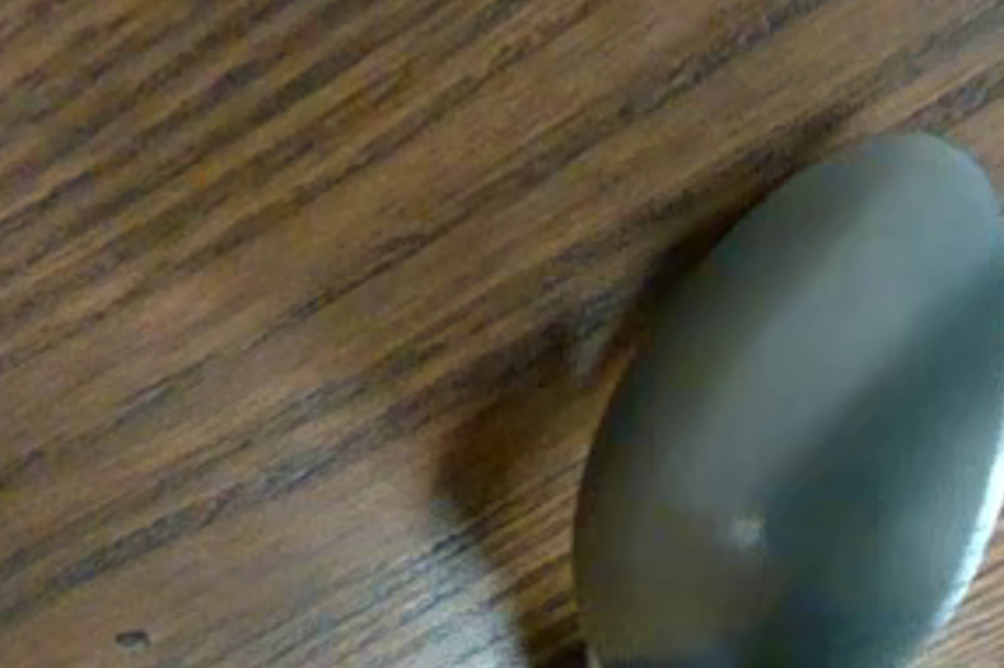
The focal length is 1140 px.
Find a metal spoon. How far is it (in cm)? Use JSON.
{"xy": [799, 470], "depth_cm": 7.9}
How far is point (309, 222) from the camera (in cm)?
8.0
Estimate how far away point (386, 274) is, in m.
0.082
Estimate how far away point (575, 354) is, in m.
0.085
